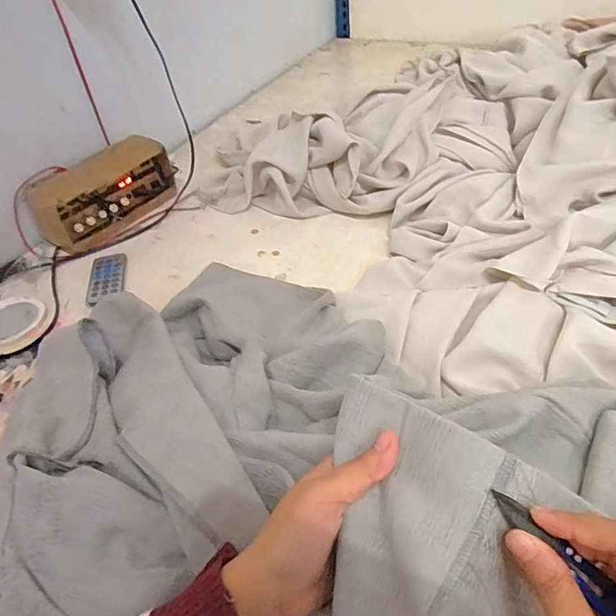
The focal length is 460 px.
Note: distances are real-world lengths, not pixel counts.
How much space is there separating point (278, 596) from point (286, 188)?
492mm

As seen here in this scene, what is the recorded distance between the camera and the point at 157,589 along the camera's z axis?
0.924ft

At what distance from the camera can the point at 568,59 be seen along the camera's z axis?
635 millimetres

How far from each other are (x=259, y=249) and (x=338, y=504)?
392 mm

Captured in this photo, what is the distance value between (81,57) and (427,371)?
1.935 ft

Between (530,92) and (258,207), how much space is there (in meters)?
0.390

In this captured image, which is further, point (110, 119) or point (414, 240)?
point (110, 119)

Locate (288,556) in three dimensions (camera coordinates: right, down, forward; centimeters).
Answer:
(-1.0, 12.8, 23.5)

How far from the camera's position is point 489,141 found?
2.030ft

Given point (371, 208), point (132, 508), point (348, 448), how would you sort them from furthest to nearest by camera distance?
point (371, 208) → point (132, 508) → point (348, 448)

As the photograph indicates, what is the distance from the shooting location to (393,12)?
1.106 m

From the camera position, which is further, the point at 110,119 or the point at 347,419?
the point at 110,119

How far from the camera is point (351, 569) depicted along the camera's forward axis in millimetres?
239

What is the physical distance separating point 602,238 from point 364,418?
351 millimetres

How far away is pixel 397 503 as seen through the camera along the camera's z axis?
0.245 meters

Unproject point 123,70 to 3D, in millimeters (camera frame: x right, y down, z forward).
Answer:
(-260, -334, 654)

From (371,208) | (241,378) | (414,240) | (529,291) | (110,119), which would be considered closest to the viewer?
(241,378)

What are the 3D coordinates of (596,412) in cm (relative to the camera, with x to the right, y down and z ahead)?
(20.3, 7.4, 32.0)

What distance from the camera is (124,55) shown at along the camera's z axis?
25.44 inches

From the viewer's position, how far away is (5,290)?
1.827 feet

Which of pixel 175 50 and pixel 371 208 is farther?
pixel 175 50

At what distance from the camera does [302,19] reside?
103.1cm

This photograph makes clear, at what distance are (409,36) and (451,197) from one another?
79.4cm
